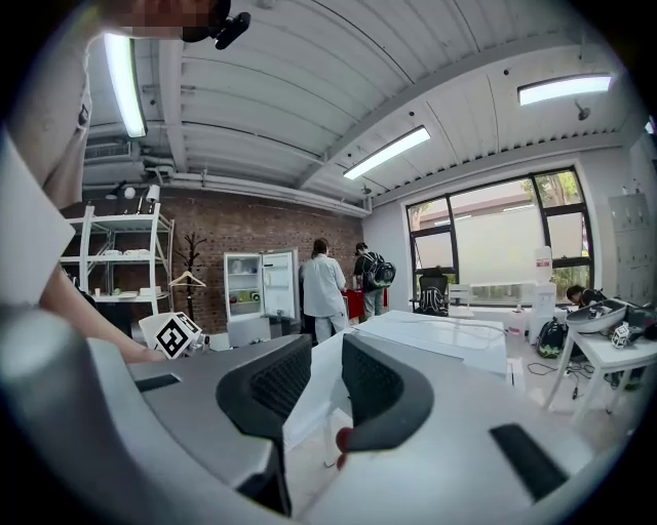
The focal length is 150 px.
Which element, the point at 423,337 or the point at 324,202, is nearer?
the point at 423,337

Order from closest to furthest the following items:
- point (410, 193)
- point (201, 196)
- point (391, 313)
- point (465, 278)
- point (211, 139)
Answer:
1. point (391, 313)
2. point (211, 139)
3. point (201, 196)
4. point (465, 278)
5. point (410, 193)

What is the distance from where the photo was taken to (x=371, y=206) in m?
3.71

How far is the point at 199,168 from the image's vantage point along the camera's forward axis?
6.266ft

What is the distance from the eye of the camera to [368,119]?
4.545ft

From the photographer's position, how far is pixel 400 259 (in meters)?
3.36

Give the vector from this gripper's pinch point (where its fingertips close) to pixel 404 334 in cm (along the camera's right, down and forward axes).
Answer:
(24.7, 18.6, 32.8)

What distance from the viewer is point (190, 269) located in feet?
5.07

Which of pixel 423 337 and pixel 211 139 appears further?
pixel 211 139

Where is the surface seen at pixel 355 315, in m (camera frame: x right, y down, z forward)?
(0.524, 1.109, 2.950)

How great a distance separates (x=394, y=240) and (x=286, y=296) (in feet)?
9.22

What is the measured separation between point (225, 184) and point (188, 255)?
1.20 metres

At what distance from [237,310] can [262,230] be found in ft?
4.57

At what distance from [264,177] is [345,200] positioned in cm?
208.7

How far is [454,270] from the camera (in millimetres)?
2608

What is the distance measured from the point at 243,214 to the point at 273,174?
0.91 m

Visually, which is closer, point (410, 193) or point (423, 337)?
point (423, 337)

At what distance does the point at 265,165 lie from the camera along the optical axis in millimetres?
2222

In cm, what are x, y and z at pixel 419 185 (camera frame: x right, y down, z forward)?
(187.3, -155.5, 277.9)

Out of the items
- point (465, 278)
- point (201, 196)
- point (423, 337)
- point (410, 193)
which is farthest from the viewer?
point (410, 193)

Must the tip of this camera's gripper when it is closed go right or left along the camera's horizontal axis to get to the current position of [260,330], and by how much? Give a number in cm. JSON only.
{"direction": "left", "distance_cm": 90.9}

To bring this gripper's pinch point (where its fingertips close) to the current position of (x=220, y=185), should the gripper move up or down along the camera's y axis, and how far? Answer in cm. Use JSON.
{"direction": "up", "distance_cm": 116.3}

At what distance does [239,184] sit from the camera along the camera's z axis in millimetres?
1981

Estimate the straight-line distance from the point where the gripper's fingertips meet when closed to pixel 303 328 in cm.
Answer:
214.9

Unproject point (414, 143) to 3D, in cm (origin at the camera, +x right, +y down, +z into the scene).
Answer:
(95.7, -131.8, 137.3)

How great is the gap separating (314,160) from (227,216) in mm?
1642

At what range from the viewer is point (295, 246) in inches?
115.55
